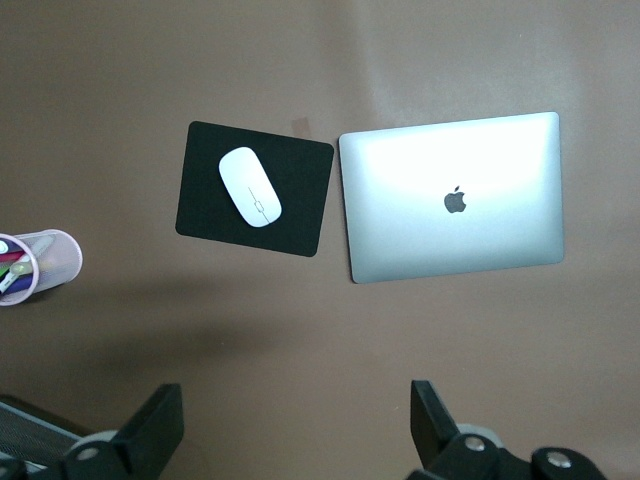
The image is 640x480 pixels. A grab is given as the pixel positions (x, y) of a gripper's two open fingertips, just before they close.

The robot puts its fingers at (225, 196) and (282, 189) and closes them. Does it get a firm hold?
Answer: Yes

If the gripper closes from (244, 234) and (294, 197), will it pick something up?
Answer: No

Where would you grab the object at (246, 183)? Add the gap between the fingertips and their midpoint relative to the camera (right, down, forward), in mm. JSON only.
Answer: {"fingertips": [[227, 200], [275, 174]], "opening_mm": 76, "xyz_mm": [-100, -79, 540]}

